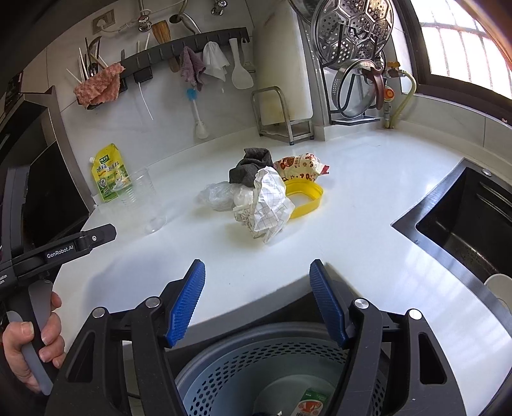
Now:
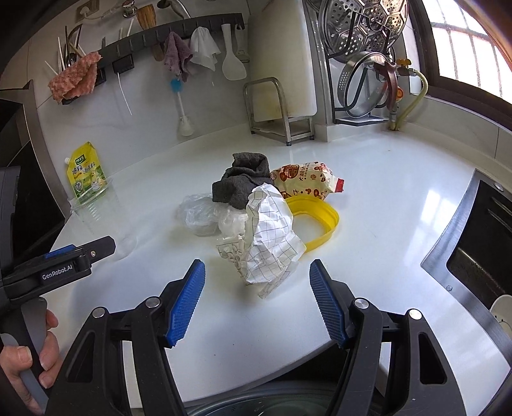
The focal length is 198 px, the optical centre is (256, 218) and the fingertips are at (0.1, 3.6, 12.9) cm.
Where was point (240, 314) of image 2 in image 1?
[249, 256]
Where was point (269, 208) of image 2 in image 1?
[269, 180]
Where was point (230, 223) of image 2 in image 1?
[242, 198]
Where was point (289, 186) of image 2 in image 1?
[287, 173]
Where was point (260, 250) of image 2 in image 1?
[263, 206]
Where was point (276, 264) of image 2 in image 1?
[274, 218]
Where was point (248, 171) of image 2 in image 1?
[256, 161]
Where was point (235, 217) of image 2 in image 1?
[246, 193]
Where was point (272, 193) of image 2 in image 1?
[271, 172]
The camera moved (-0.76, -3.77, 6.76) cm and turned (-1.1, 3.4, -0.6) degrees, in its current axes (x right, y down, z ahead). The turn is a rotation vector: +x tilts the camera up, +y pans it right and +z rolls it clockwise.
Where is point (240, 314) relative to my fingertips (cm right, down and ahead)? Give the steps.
Same point in image 1: (249, 256)
Lens distortion: too large to triangulate
Depth ≈ 14.0 cm
Right of the camera ≈ -1.3 cm
Down from the camera ≈ 7.4 cm
Offset = (right, down, depth) − fingertips = (-1.3, 7.4, 14.0) − (0.1, 3.6, 12.9) = (-1.4, 3.8, 1.1) cm
Between the fingers? no
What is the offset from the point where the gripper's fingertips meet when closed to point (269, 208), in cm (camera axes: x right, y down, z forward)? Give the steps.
Same point in image 1: (269, 180)
Lens distortion: small
Without the rotation = (269, 180) rotated by (1.1, -3.4, 0.6) degrees = (258, 176)
Disparity in y = 176 − 208 = -32 px
Pixels from centre = 176 − 218 = -42 px
Depth = (focal length × move down − pixels from centre × move ahead) / disparity = (198 × (-3.77) − (-42) × 6.76) / (-32) = (-746.46 − (-283.92)) / (-32) = -462.54 / (-32) = 14.5 cm
Right of the camera = (x − centre x) × depth / focal length = (269 − 256) × 14.5 / 198 = 1.0 cm
Down from the camera = (y − centre y) × depth / focal length = (208 − 218) × 14.5 / 198 = -0.7 cm
Offset = (right, down, depth) − fingertips = (1.0, -0.7, 14.5) − (0.1, 3.6, 12.9) = (0.9, -4.3, 1.6) cm
Between the fingers? no
